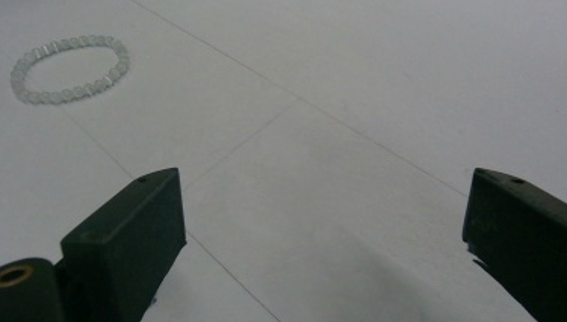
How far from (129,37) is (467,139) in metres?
0.219

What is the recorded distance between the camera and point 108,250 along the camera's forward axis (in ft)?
0.195

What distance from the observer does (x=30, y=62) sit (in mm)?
208

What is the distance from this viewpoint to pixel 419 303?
0.120 metres

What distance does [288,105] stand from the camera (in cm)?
18.2

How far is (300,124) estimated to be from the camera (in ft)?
0.570

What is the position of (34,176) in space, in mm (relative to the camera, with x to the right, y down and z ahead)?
(-117, 7, 156)

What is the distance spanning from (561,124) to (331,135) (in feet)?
0.413

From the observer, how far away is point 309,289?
123 mm

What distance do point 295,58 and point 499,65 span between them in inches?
5.07

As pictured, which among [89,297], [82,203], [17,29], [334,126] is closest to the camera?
[89,297]

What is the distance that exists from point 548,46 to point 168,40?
25.4 centimetres

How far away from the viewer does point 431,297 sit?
12.1cm

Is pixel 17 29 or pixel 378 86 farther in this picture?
pixel 17 29

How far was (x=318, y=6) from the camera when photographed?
24.5cm

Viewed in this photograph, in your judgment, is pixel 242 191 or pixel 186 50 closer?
pixel 242 191

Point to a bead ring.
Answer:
[70, 68]

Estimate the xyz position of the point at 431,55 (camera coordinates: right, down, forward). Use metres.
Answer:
(0.096, -0.068, 0.209)
